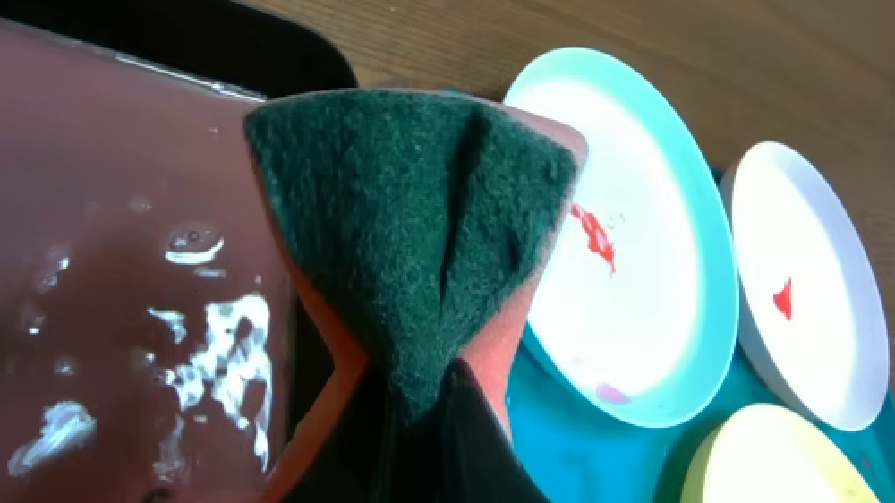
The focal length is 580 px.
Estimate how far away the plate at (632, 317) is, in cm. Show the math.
Actual size: about 18.7 cm
Edge pixels: (610, 55), (640, 425)
Size in pixels = sqrt((640 - 610)^2 + (425 - 55)^2) = 371 px
Depth = focal length * actual size / size in pixels = 580 * 18.7 / 371 = 29.2 cm
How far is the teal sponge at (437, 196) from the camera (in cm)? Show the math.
Actual size: about 4.2 cm
Edge pixels: (311, 282), (533, 131)
Size in pixels = sqrt((533 - 311)^2 + (282 - 131)^2) = 268 px
Depth = focal length * actual size / size in pixels = 580 * 4.2 / 268 = 9.1 cm
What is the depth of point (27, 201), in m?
0.169
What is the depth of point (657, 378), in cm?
28.8
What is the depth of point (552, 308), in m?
0.261
